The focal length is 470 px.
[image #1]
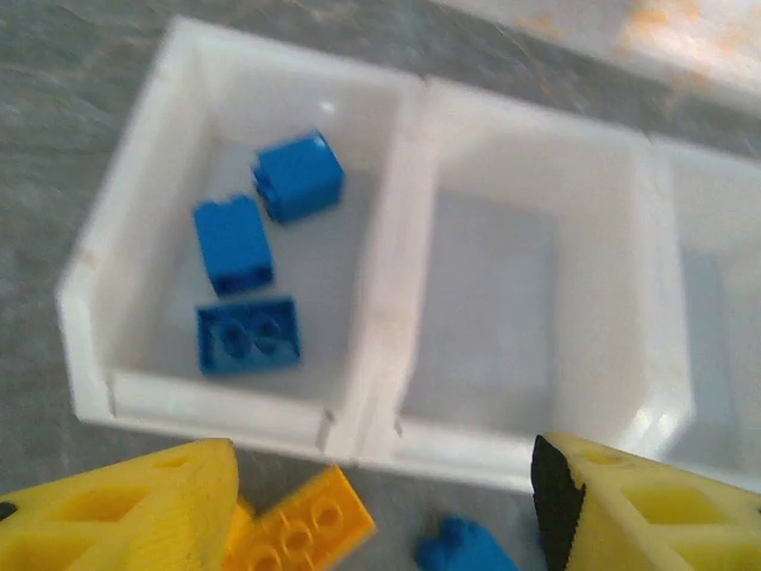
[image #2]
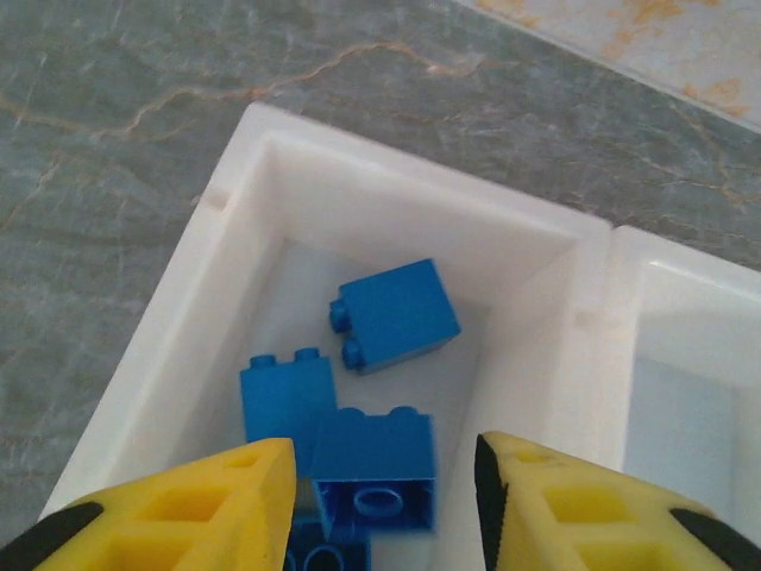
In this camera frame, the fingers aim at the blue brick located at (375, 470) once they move down.
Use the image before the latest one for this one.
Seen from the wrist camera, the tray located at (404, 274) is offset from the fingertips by 0.9 cm right.
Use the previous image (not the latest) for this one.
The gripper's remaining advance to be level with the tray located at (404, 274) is 10.5 cm.
